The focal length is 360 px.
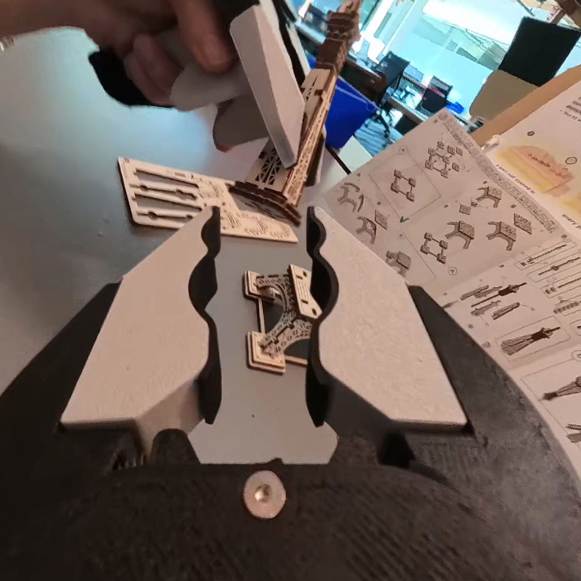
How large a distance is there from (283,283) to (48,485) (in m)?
0.211

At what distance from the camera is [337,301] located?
3.54 inches

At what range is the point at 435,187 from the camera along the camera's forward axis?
393 mm

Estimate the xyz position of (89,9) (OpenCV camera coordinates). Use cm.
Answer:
(-11.6, -16.3, 18.0)

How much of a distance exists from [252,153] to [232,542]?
0.477 m

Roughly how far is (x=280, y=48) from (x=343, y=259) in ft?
0.315

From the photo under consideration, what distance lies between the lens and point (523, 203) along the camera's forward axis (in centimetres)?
35.0

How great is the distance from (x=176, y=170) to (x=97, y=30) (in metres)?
0.155

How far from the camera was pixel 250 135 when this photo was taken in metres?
0.185

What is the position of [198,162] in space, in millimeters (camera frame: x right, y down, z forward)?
(-101, -142, 374)

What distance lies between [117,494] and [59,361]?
33 mm

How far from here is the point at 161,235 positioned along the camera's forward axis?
0.267 metres

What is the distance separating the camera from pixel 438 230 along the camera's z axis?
38.0cm

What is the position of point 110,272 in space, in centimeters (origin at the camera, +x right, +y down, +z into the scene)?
(-11.3, -1.3, 21.9)

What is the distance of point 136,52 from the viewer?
0.586 ft

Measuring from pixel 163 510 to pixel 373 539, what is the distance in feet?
0.089

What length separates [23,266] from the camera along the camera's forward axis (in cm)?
19.0

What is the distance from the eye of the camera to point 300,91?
0.140 m
